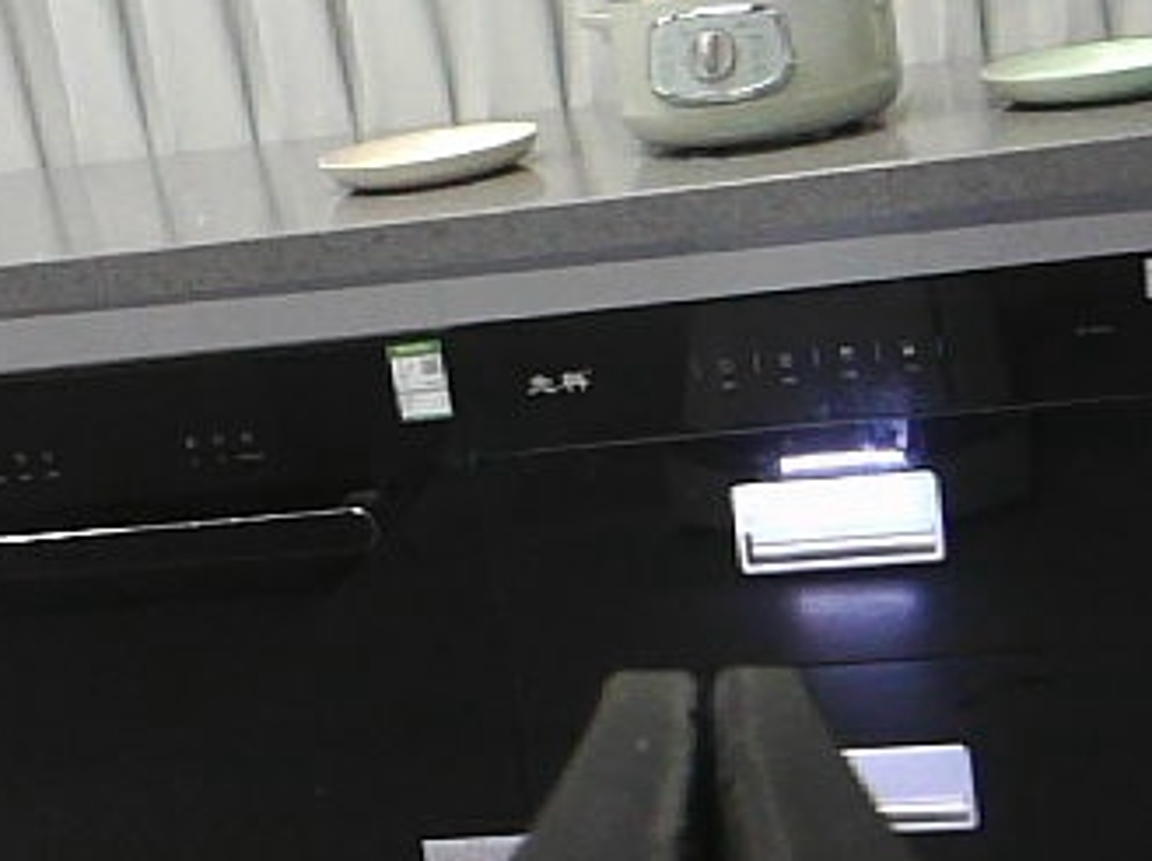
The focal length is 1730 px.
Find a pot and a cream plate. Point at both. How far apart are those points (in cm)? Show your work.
Pot: pixel (758, 61), depth ≈ 137.3 cm
Cream plate: pixel (1094, 71), depth ≈ 137.2 cm
Gap across the image ≈ 26.6 cm
Depth gap = 137.3 − 137.2 = 0.1 cm
Distance = √(gap across the image² + depth gap²) = √(26.6² + 0.1²) = 26.6 cm
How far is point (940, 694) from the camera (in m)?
1.404
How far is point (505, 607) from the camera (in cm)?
143.8
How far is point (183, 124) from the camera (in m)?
2.036
